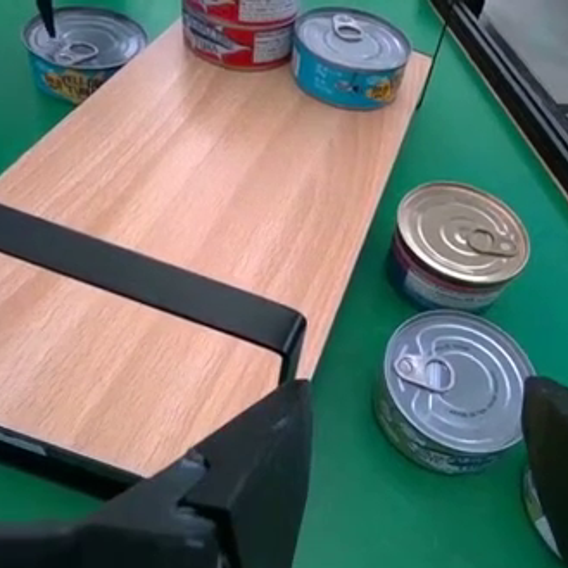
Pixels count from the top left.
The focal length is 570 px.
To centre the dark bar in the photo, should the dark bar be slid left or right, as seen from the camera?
right

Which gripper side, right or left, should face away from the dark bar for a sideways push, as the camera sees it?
right

